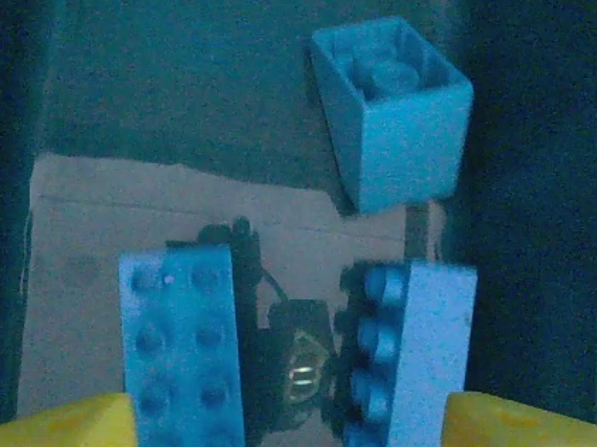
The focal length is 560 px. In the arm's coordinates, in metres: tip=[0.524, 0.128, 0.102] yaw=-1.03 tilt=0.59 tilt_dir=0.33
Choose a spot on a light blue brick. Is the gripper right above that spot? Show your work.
Light blue brick: pixel (396, 101)
Going straight down, the gripper lands at: (251, 356)
Gap right in the image ≈ 0.036 m
Gap up in the image ≈ 0.070 m
Image right, in the arm's axes = (cos(yaw), sin(yaw)) = (cos(-1.03), sin(-1.03)) = (0.515, -0.857)
Image up, in the arm's axes = (-sin(yaw), cos(yaw)) = (0.857, 0.515)
Move = gap right · image right + gap up · image up = 0.036 · (0.515, -0.857) + 0.070 · (0.857, 0.515) = (0.079, 0.005) m
Goal = tip + move = (0.524, 0.128) + (0.079, 0.005) = (0.603, 0.133) m
Length of the move = √(0.079² + 0.005²) = 0.079 m
Lined up (within 0.02 m)? 0.079 ≥ 0.02, so no
